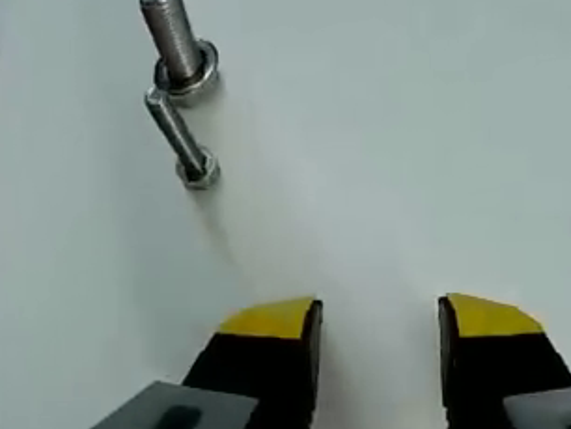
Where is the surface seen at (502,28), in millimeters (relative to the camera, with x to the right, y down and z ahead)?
(136, -114, 200)

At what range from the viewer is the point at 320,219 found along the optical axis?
17.2cm

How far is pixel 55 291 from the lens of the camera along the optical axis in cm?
17.4

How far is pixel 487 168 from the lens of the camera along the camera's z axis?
0.556 feet

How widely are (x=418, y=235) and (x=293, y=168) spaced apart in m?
0.064

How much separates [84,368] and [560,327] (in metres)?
0.213

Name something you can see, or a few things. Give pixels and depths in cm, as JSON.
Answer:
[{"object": "thick threaded stud", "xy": [172, 32], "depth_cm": 16.3}, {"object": "thinner bolt", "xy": [181, 140], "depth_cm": 15.5}, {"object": "white table", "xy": [489, 56], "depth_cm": 19.3}, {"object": "washer", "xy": [191, 79], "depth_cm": 19.0}]

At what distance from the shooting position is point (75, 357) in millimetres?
162

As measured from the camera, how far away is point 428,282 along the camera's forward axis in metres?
0.156

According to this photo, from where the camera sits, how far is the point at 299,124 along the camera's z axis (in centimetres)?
19.1

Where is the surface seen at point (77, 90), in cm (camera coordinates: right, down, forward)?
(-13.7, -6.9, 22.0)

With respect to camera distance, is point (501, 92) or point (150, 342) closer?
point (150, 342)

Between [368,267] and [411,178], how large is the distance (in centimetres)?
4.7

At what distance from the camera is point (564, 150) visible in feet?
0.546

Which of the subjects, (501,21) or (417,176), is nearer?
(417,176)

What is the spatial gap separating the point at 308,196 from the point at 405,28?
121mm

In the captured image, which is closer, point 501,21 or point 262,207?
point 262,207

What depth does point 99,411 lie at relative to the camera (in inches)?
5.97
